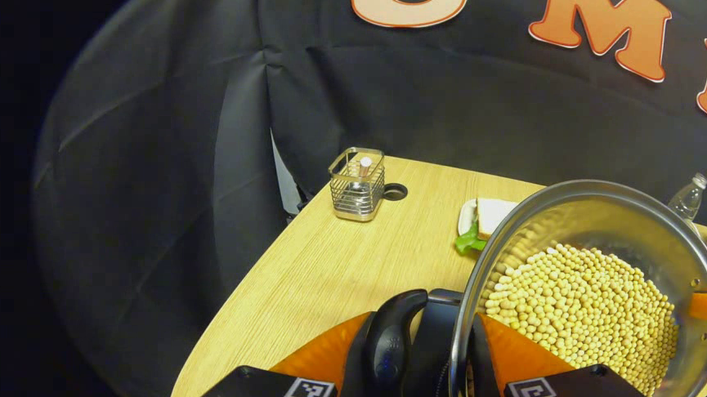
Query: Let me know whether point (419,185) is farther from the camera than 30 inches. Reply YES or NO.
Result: NO
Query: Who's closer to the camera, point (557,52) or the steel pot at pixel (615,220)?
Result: I'd say the steel pot at pixel (615,220).
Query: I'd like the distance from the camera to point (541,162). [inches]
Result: That's 19.7 inches.
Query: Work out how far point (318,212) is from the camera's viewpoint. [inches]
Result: 18.8 inches, roughly.
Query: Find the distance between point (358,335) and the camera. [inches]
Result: Approximately 4.4 inches.
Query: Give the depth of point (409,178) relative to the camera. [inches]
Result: 21.5 inches from the camera.
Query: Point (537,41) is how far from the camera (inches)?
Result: I'd estimate 13.2 inches.
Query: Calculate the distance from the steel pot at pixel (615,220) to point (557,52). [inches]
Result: The distance is about 17.6 inches.
